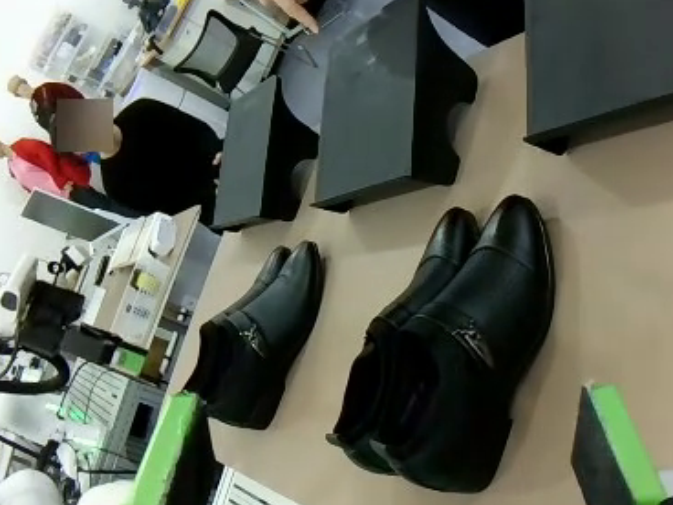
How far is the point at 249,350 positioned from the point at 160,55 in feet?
13.446

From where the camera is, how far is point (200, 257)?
246.7cm

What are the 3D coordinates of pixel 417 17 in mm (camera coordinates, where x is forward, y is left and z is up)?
(758, -97, 283)

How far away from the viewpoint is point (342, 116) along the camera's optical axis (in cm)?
86.4

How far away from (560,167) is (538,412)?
0.787 ft

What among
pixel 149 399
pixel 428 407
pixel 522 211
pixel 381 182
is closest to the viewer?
pixel 428 407

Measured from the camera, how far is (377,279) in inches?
31.61

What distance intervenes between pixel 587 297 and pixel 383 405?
19.2 centimetres

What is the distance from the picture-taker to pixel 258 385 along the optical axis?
2.798 feet

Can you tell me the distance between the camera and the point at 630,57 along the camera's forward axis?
48.0 cm

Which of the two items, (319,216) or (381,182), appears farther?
(319,216)

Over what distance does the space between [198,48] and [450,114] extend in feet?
12.422

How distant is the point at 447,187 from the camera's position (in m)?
0.764

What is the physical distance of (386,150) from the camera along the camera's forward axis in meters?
0.764

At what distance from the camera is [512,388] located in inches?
21.19

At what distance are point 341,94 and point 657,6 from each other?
49.0 centimetres

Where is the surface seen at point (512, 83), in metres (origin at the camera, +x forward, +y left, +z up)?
(0.734, -0.205, 0.197)

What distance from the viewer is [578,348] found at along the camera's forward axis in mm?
509

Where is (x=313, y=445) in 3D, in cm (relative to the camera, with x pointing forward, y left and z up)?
(77.0, 2.9, -23.1)

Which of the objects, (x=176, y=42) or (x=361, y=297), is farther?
(x=176, y=42)

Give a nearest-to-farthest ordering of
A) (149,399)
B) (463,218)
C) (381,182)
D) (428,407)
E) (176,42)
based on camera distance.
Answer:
(428,407) < (463,218) < (381,182) < (149,399) < (176,42)

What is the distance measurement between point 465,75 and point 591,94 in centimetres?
29.6

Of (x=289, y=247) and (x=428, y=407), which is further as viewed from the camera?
(x=289, y=247)
